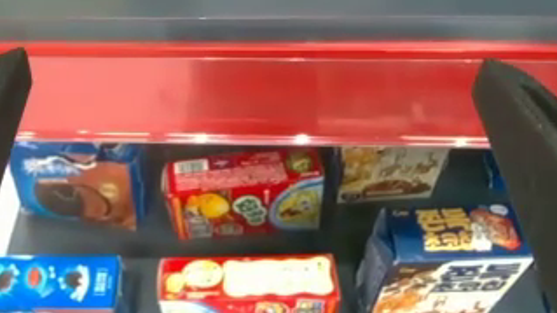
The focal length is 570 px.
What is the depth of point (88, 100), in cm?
20.6
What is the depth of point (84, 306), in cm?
43.0
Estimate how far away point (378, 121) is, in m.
0.203
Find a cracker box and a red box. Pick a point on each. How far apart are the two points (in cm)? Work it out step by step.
Cracker box: at (231, 298), depth ~ 43.8 cm
Red box: at (243, 193), depth ~ 50.2 cm
Gap across the image ~ 7.2 cm
Depth gap = 50.2 - 43.8 = 6.4 cm
Straight-line distance = sqrt(gap across the image**2 + depth gap**2) = sqrt(7.2**2 + 6.4**2) = 9.6 cm
